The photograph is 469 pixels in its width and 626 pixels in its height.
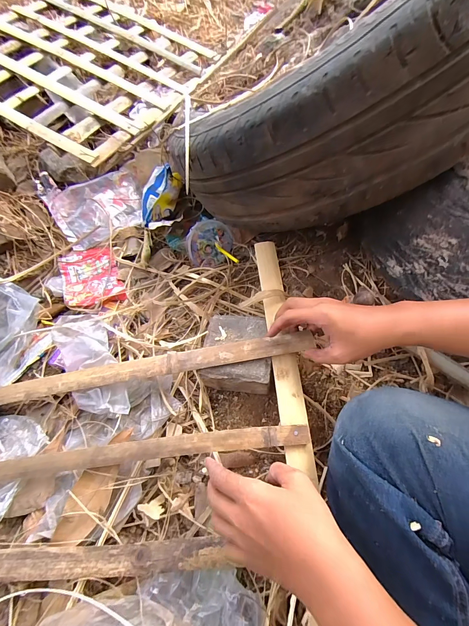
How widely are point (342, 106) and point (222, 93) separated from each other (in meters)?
0.327

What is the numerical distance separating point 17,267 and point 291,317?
1.892ft

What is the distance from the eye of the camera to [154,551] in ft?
1.074

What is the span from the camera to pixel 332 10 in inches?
20.37

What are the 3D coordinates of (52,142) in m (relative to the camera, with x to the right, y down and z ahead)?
(-0.362, -0.337, 0.577)

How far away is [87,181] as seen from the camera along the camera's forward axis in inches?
25.30

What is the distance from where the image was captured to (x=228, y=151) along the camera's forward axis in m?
0.371

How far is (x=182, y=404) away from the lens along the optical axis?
0.426 meters

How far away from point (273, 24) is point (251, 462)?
810 mm

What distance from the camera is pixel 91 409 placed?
0.412m

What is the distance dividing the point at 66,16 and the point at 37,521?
3.793 feet

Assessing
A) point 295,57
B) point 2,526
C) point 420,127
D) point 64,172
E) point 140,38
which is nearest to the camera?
point 420,127

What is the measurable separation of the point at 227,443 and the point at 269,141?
36.1 centimetres

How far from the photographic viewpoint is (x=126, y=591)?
0.338 m

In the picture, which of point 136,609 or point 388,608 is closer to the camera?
point 388,608

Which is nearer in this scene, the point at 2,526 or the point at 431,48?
the point at 431,48

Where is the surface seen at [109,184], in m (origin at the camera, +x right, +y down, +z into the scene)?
(-0.285, -0.292, 0.662)

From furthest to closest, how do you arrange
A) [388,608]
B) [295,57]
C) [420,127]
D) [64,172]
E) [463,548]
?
[64,172]
[295,57]
[420,127]
[463,548]
[388,608]

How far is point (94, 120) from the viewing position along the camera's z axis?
24.40 inches

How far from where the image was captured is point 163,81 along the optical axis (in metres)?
0.703

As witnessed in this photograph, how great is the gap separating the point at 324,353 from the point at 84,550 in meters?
0.366

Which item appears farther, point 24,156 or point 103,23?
point 103,23

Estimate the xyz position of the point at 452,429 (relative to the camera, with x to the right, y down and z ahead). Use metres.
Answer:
(0.212, 0.113, 0.283)
